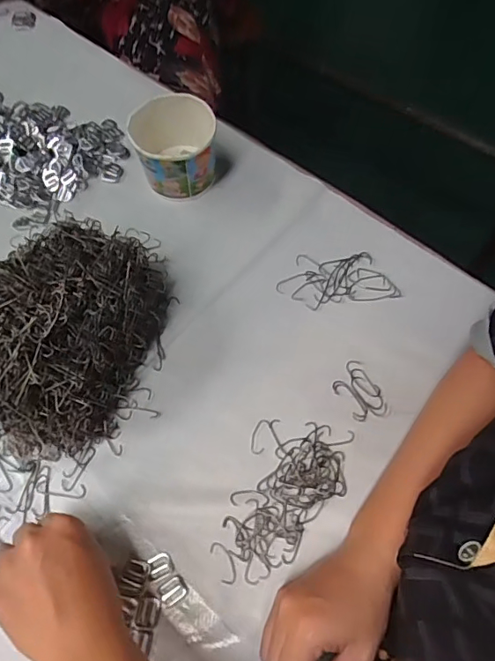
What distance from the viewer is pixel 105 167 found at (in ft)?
1.915

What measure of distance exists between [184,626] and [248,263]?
338mm

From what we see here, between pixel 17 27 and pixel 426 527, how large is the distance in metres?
0.795

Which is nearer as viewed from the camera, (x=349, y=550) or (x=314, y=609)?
(x=314, y=609)

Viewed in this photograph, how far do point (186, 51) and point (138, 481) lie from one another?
714 mm

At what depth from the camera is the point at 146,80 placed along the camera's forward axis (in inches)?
24.52

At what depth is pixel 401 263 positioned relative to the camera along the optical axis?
517mm

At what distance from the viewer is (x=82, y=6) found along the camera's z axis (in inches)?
33.88

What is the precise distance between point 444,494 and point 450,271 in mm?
282

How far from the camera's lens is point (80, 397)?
1.354 feet

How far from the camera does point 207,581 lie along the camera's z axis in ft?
1.306

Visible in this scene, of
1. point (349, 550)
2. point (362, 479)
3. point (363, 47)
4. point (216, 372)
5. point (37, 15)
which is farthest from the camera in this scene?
point (363, 47)

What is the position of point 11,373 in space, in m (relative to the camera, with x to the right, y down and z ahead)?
(-0.184, 0.033, 0.388)

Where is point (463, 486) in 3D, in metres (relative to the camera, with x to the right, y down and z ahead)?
(0.124, 0.089, 0.283)

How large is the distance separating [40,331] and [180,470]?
16.6 centimetres

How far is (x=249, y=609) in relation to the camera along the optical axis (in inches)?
15.27

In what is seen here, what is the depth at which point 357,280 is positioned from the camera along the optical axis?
1.694 feet

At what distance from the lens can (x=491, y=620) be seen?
0.253 m

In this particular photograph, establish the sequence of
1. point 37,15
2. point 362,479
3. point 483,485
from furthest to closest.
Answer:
point 37,15 → point 362,479 → point 483,485

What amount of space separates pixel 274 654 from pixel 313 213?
414 mm

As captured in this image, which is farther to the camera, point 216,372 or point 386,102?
point 386,102

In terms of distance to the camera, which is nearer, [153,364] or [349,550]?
[349,550]

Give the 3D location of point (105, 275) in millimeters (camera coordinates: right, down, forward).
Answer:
(-119, -46, 413)
